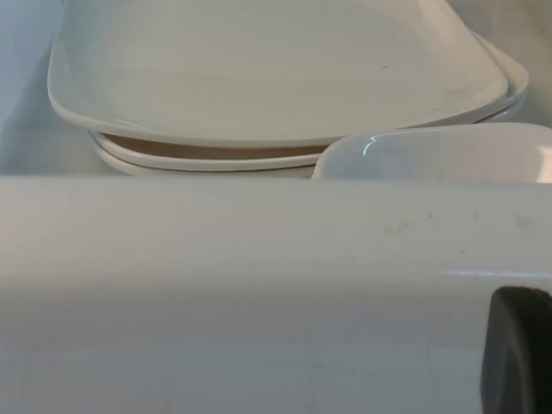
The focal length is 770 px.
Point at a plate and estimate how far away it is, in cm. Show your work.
Position in the image: (297, 50)
Endpoints: (51, 52), (479, 43)
Span in the image = √((479 − 51)² + (52 − 43)²) = 428 px
Physical span ≈ 23.7 cm
Depth = focal length × physical span ÷ span in the image = 770 × 23.7 ÷ 428 = 42.6 cm
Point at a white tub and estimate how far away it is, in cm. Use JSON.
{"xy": [300, 355], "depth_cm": 15.2}
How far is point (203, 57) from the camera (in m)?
0.448
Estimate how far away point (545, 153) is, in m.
0.323
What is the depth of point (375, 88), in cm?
41.3
